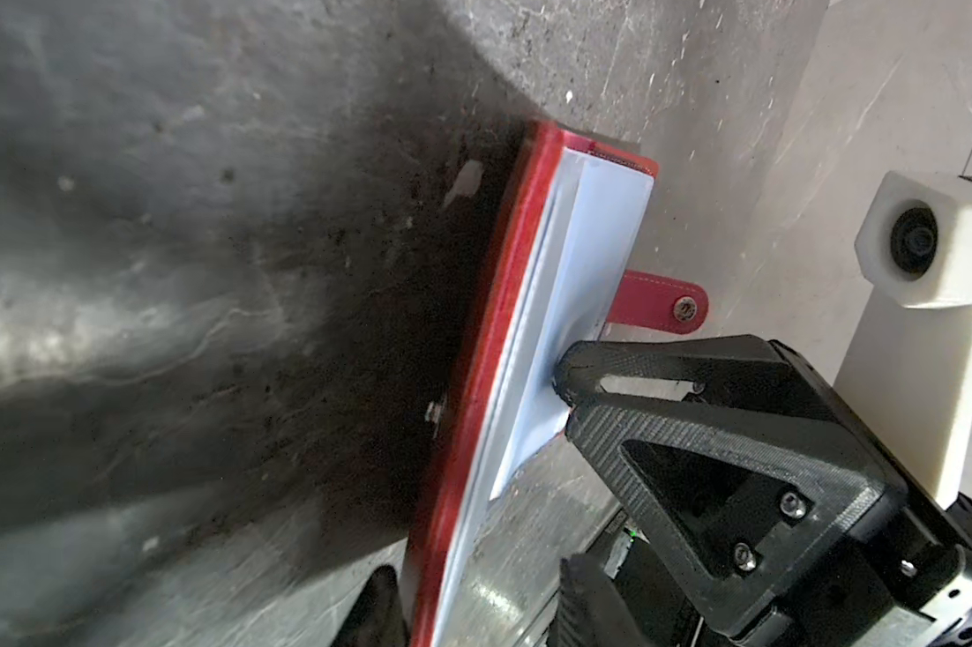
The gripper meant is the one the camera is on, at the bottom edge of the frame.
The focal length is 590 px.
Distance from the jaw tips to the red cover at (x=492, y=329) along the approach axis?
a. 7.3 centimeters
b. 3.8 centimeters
b. 3.8 centimeters
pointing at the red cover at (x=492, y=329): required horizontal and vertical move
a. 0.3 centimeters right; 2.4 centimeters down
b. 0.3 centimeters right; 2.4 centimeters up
b. 0.3 centimeters right; 2.4 centimeters up
